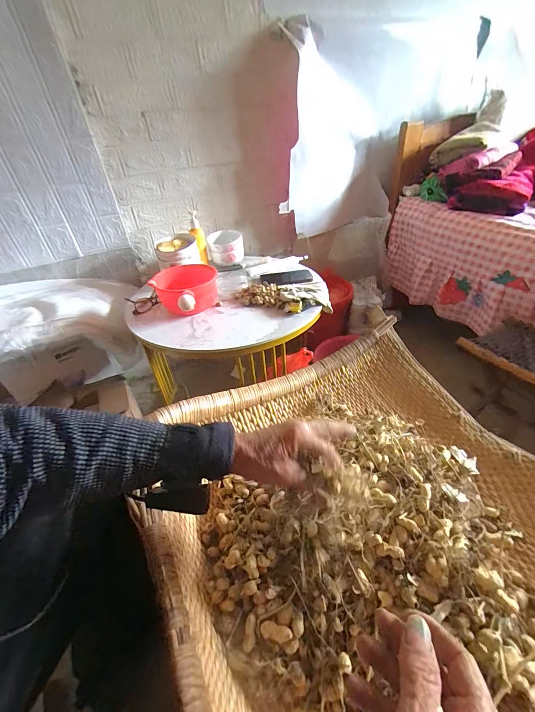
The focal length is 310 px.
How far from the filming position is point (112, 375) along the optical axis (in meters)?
1.023

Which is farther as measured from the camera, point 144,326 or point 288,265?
point 288,265

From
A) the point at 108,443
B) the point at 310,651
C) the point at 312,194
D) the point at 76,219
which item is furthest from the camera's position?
the point at 312,194

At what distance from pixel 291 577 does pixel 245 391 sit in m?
0.344

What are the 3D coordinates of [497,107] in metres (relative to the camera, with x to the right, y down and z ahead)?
(0.936, -1.010, 1.247)

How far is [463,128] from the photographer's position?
130.9cm

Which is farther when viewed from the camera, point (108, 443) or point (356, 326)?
point (356, 326)

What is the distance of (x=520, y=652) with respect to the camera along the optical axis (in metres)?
0.347

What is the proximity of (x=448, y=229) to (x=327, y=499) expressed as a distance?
123.1 centimetres

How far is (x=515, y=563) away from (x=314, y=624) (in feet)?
1.013

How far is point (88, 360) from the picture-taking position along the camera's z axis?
3.447 feet

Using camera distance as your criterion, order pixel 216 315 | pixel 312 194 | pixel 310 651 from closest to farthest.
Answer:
pixel 310 651, pixel 216 315, pixel 312 194

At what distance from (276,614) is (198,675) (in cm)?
11.7

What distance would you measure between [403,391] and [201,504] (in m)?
0.520

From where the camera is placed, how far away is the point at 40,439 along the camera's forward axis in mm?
307

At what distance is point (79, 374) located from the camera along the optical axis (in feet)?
3.502

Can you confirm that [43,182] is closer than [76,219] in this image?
Yes

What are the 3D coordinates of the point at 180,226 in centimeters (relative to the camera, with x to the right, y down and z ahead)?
(-30.1, -45.0, 109.4)

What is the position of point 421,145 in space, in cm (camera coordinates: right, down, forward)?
(63.3, -86.5, 126.9)

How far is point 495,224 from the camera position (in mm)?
1073

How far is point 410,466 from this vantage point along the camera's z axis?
0.480 metres

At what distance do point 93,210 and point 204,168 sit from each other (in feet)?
1.253

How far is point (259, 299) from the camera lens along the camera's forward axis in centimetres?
87.5
